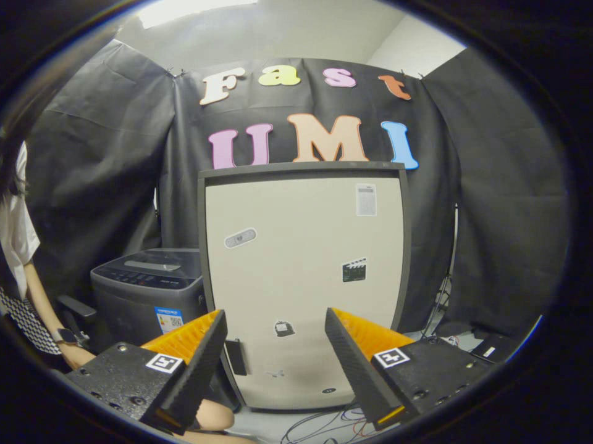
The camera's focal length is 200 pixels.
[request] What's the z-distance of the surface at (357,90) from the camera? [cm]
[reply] 79.5cm
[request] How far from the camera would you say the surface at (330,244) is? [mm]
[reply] 301mm
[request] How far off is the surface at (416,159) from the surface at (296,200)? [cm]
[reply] 81.7cm
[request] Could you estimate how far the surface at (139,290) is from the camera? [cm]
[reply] 28.7cm
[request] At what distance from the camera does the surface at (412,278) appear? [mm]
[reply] 802mm
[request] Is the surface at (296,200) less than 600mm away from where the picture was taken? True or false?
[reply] true
